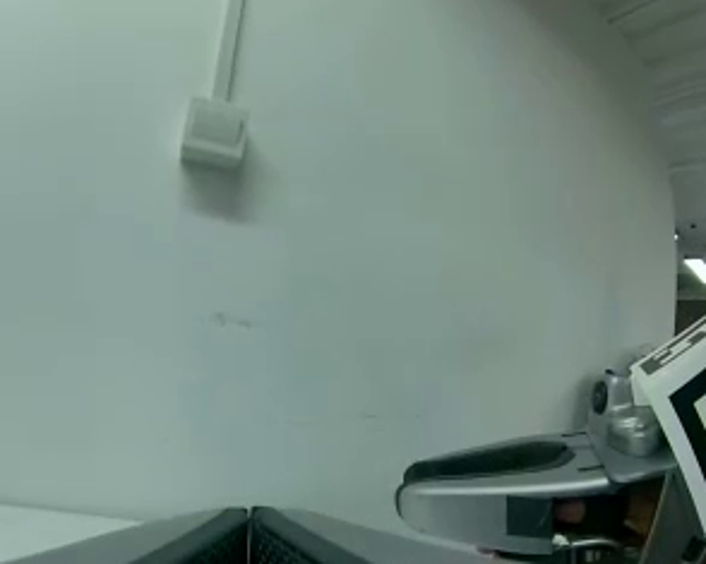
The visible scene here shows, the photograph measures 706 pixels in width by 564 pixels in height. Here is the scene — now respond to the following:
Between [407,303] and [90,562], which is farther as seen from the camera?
[407,303]

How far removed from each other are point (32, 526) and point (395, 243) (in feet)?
2.38

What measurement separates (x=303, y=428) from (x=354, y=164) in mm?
456

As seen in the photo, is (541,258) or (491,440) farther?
(541,258)

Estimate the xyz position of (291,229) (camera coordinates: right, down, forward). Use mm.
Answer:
(-94, -85, 569)

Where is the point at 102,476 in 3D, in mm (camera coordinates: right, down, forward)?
(-348, 278, 386)

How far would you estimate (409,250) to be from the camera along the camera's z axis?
0.68m

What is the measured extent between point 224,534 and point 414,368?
0.62 m

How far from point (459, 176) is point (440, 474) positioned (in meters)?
0.67

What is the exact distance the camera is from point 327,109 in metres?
0.62

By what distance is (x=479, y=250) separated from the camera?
0.78m

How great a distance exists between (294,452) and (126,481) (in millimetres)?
270

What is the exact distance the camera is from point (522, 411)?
0.84 metres

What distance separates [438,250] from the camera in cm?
71.9

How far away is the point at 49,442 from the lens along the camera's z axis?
35.3 cm

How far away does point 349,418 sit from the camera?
597 mm

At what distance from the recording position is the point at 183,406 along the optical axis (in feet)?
1.51

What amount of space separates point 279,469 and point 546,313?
732mm

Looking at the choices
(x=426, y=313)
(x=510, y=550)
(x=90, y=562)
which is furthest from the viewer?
(x=426, y=313)

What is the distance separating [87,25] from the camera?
422mm

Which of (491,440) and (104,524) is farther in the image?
(491,440)

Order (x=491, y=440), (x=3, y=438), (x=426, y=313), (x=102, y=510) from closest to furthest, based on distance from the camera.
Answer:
1. (x=3, y=438)
2. (x=102, y=510)
3. (x=426, y=313)
4. (x=491, y=440)

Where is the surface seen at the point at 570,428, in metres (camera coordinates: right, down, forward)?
(0.631, 0.386, 0.956)
